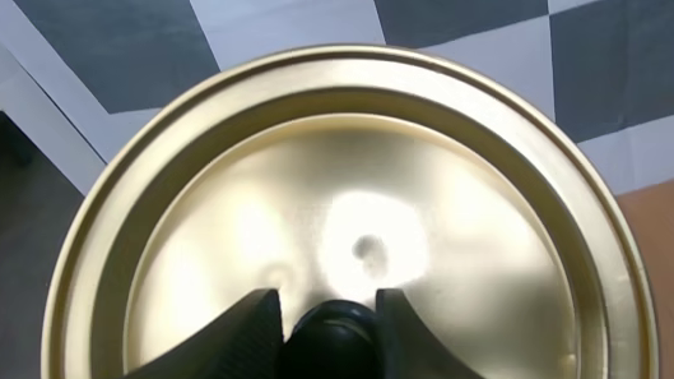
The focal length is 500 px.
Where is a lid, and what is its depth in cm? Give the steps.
Pixel: (335, 171)
Opposite edges: (81, 206), (648, 286)
Size in pixels = sqrt((648 - 81)**2 + (286 - 206)**2) = 573 px
Real size ~ 16.4 cm
Depth = focal length * real size / size in pixels = 500 * 16.4 / 573 = 14.3 cm
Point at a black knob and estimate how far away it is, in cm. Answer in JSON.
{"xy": [329, 361], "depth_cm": 11.3}
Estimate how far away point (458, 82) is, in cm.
14.7
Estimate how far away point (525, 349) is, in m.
0.143
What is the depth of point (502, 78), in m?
0.489
